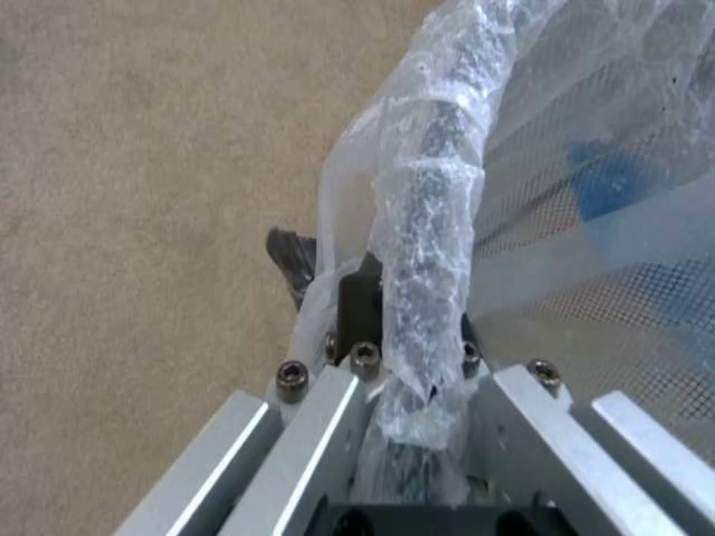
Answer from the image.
Tell me the distance from the camera to the spot at pixel (634,255). A rough figure will do. Answer in a sentence. Answer: Seen from the camera, the spot at pixel (634,255) lies at a depth of 8 inches.
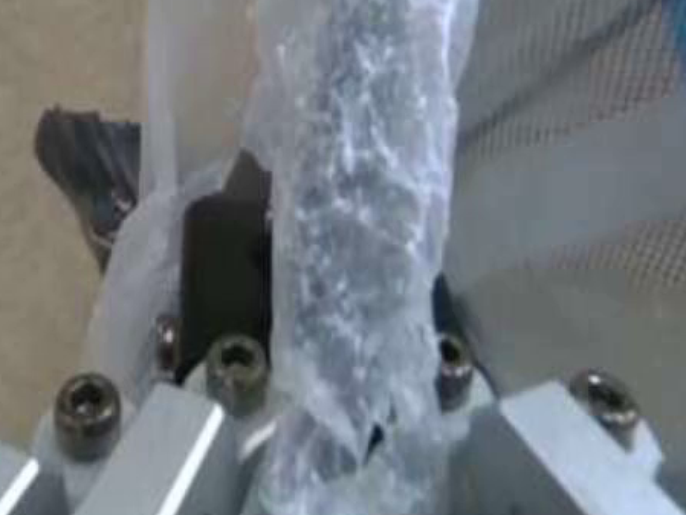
Tell me the distance from the camera to the spot at pixel (46,367). A rough figure will do. Answer in a sentence. Answer: Seen from the camera, the spot at pixel (46,367) lies at a depth of 18 inches.
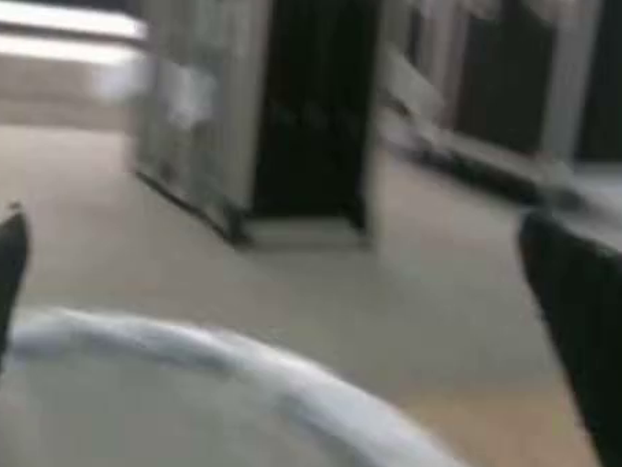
Tell me the distance from the camera to the spot at pixel (551,4). A rough figure will do. Answer in a sentence. Answer: Seen from the camera, the spot at pixel (551,4) lies at a depth of 106 inches.
